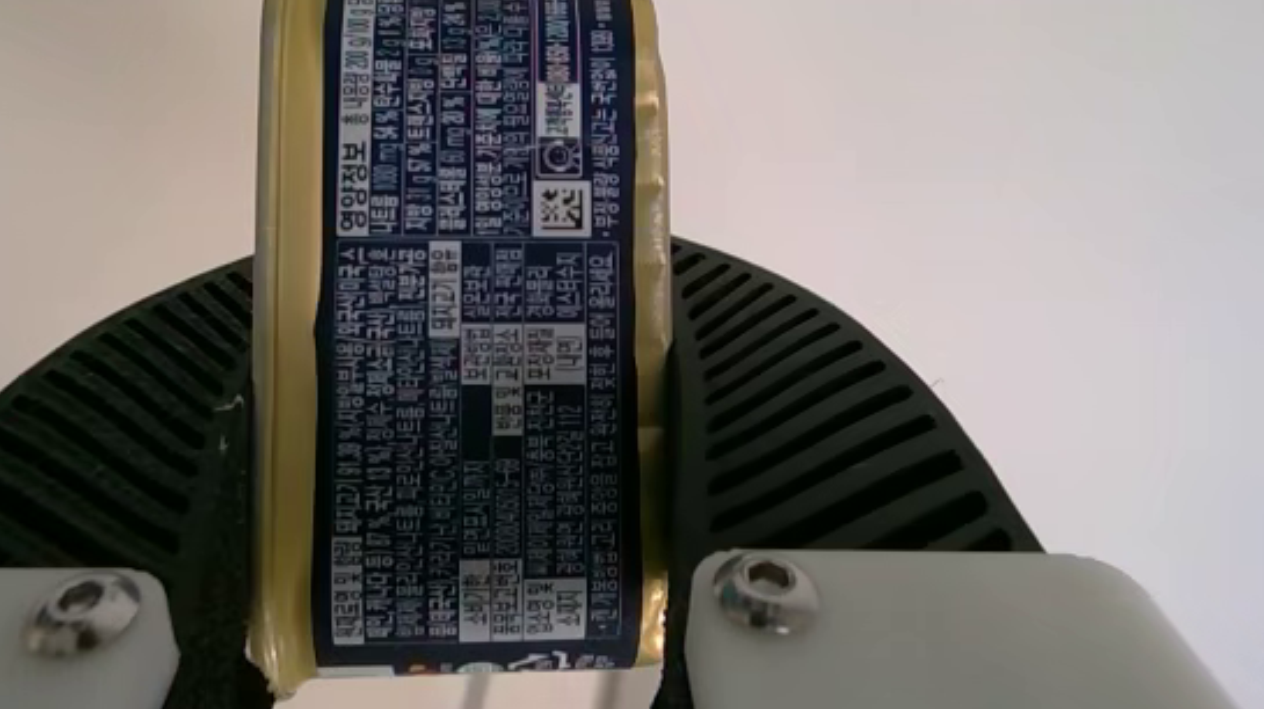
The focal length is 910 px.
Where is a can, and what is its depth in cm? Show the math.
Location: (462, 297)
Edges: (256, 322), (669, 330)
Size in pixels = √((669 - 256)² + (330 - 322)²) = 413 px
True size ≈ 4.7 cm
Depth = focal length · true size / size in pixels = 910 · 4.7 / 413 = 10.4 cm
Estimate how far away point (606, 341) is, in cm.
10.4
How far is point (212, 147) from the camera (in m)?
0.486
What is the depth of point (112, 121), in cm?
43.1
